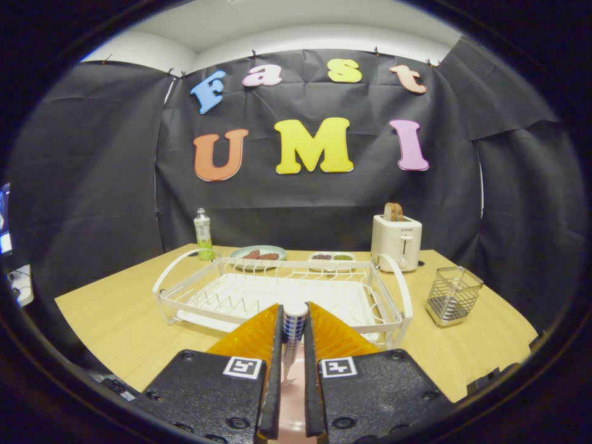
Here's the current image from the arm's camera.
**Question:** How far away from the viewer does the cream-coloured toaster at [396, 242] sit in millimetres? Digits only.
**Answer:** 515

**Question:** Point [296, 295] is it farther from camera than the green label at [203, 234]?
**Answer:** nope

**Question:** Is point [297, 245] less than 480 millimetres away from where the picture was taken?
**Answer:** nope

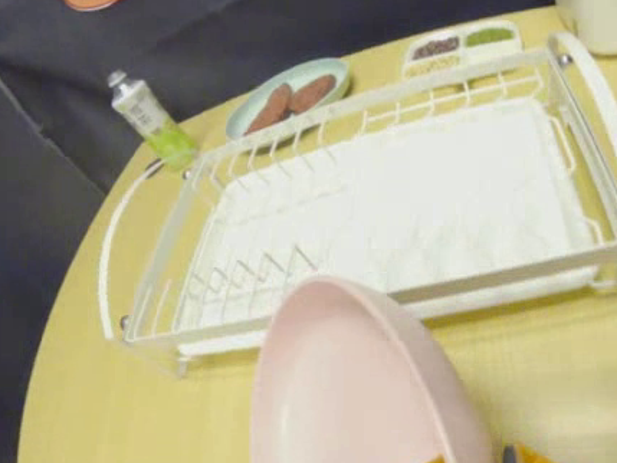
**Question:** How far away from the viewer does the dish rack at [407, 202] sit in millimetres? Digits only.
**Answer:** 393

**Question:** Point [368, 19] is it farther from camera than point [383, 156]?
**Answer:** yep

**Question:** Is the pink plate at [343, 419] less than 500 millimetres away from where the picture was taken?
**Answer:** yep

